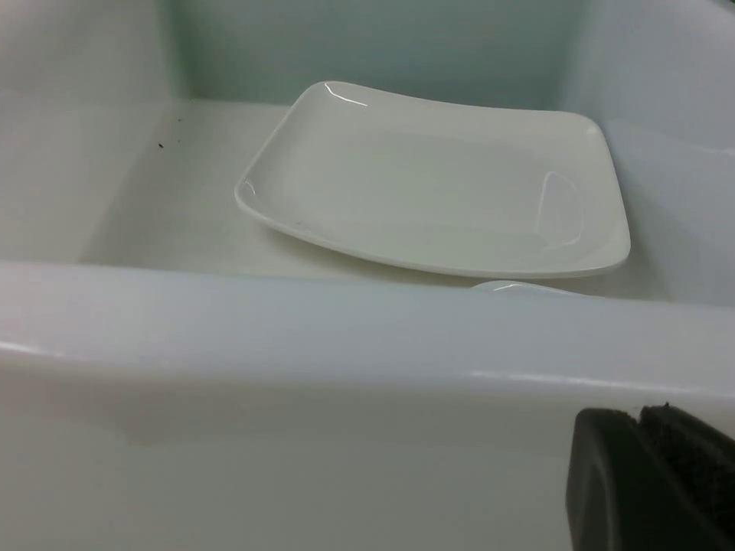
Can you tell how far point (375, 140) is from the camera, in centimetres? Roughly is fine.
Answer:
53 centimetres, roughly.
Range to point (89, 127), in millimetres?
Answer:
It's about 407 millimetres away.
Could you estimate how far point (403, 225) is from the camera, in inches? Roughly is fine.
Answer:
The camera is 17 inches from point (403, 225).
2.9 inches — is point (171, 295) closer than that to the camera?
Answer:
no
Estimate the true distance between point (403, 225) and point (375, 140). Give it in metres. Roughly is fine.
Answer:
~0.12 metres
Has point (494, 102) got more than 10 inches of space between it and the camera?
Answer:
yes
